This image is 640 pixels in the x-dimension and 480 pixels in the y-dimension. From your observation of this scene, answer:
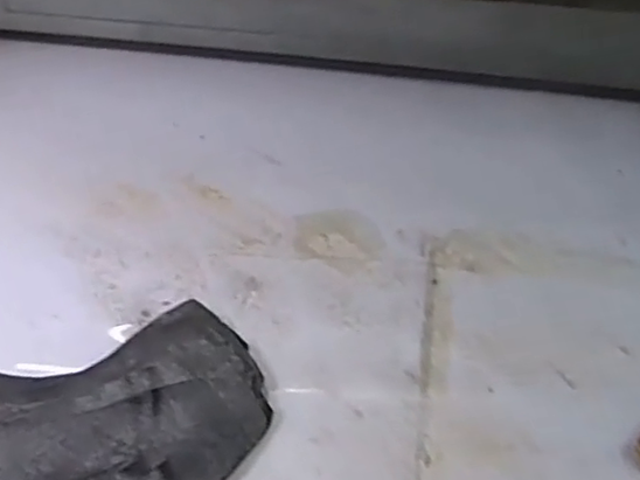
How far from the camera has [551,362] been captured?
510 millimetres

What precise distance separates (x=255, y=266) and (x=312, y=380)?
0.09 m

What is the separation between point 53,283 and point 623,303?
375 millimetres

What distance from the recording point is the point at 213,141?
22.36 inches

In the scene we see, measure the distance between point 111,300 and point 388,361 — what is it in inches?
7.30

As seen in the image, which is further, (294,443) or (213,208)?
(213,208)

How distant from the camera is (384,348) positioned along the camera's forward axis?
1.640 feet

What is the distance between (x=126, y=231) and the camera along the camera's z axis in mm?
525

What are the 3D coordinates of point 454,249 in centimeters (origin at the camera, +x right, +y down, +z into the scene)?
(8.5, 0.8, 53.7)

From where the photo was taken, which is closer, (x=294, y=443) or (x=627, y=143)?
(x=294, y=443)

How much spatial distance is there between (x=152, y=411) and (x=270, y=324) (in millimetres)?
99

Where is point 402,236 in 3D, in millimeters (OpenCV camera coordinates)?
(51, -1, 539)

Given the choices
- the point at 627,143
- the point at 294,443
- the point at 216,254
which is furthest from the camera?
the point at 627,143

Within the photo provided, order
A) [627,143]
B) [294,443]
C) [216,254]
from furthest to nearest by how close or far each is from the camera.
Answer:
[627,143] → [216,254] → [294,443]

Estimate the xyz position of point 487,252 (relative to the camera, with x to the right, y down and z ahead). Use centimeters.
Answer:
(10.7, 1.0, 53.9)

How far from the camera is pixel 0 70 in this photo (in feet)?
1.89

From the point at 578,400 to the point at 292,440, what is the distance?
178 mm

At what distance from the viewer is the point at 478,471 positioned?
474mm

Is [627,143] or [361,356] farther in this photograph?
[627,143]

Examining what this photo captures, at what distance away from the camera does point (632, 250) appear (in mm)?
554

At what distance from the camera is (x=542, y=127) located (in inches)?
23.34

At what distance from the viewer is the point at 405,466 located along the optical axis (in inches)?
18.49

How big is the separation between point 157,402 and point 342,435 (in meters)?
0.12
